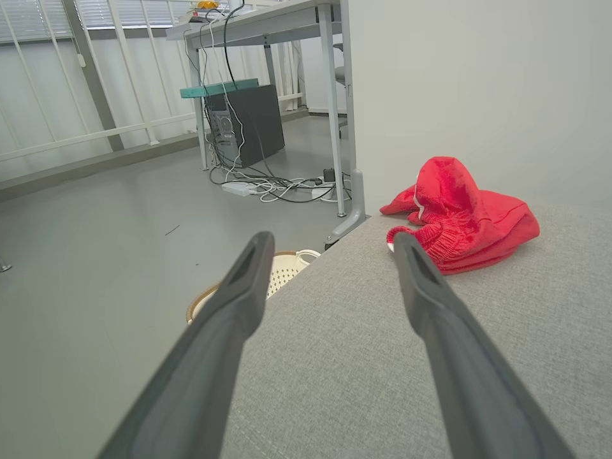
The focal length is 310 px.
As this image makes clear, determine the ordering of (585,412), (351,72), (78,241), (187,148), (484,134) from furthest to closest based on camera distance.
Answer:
(187,148) > (78,241) > (351,72) > (484,134) > (585,412)

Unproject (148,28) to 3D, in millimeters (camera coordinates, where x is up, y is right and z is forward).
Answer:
(1546, -1204, 2440)

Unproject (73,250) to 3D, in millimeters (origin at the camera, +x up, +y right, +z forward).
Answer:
(-95, -1034, 1492)

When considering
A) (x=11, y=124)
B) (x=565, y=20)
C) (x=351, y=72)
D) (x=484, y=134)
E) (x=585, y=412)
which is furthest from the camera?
(x=11, y=124)

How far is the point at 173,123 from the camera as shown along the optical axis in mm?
2894

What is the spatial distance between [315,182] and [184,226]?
0.66 meters

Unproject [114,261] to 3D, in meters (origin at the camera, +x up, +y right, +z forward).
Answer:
(-0.126, -0.766, 1.337)

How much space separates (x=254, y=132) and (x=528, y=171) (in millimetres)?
1709

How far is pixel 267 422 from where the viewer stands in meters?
0.22

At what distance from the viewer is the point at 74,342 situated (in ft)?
3.18

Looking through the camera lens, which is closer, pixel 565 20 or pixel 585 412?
pixel 585 412

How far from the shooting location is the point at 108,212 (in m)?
1.86

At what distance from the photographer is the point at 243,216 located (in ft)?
4.86

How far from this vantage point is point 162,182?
2156mm

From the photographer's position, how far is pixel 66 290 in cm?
121.5

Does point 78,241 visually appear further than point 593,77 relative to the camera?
Yes

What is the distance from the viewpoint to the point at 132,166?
2742 mm

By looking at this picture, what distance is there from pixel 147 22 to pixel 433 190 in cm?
290.9

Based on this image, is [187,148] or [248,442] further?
[187,148]

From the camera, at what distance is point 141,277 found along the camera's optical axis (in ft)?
3.92

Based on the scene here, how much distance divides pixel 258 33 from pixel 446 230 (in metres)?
1.28

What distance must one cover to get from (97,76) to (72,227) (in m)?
1.39

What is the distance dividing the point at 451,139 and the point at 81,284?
1360mm
